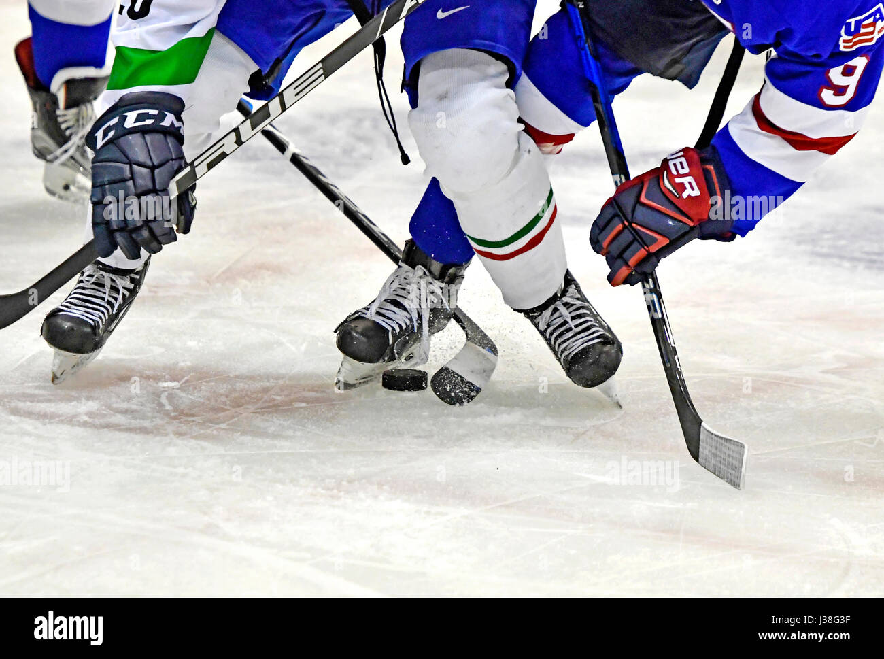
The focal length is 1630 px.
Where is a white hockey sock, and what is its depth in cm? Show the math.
Position in the image: (489, 171)
Opposite edges: (442, 52), (542, 300)
Size in pixels = √((542 − 442)² + (300 − 52)²) = 267 px
Actual size ≈ 47.2 cm
Distance = focal length × actual size ÷ size in pixels = 1630 × 47.2 ÷ 267 = 288.1 cm
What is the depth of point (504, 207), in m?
2.866
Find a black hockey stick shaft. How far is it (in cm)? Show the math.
Position in the image: (357, 216)
Opposite edges: (239, 103), (495, 352)
Size in pixels = √((495 − 239)² + (352 − 103)²) = 357 px
Actual size ≈ 72.9 cm
Distance = focal length × actual size ÷ size in pixels = 1630 × 72.9 ÷ 357 = 332.8 cm
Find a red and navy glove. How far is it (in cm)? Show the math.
Position in the image: (662, 214)
Opposite edges: (606, 256), (722, 168)
Size in pixels = √((722 − 606)² + (256 − 168)²) = 146 px
Actual size ≈ 24.5 cm
Distance = focal length × actual size ÷ size in pixels = 1630 × 24.5 ÷ 146 = 273.5 cm
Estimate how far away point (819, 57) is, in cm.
258.7
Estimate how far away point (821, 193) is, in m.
4.554
